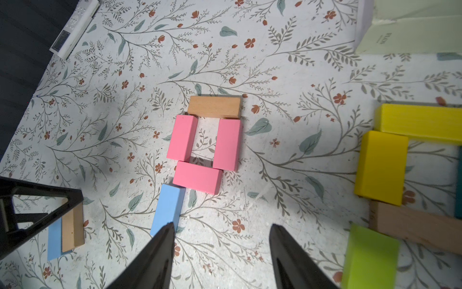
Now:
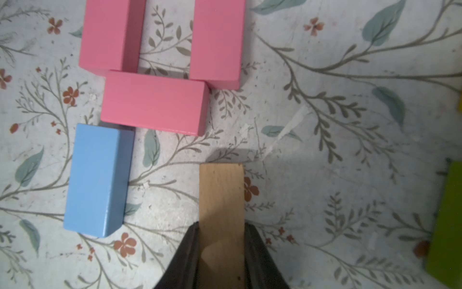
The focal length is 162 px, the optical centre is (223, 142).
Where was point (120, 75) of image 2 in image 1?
[183, 163]
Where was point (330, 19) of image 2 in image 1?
[283, 139]
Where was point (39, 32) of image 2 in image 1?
[149, 137]
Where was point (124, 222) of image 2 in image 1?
[175, 237]
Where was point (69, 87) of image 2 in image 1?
[158, 163]
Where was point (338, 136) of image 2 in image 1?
[287, 201]
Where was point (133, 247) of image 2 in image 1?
[178, 251]
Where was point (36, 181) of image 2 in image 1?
[137, 209]
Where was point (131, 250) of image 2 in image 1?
[177, 253]
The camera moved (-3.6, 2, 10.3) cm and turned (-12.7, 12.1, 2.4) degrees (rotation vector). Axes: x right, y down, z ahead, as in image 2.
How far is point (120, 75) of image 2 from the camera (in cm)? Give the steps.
Same point in image 1: (183, 163)
Lens distortion: small, but non-square pixels can throw off triangulation
Estimated depth ≈ 9.5 cm
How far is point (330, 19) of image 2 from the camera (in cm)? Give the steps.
Same point in image 1: (283, 139)
Lens distortion: small, but non-square pixels can throw off triangulation
Estimated depth ≈ 9.8 cm
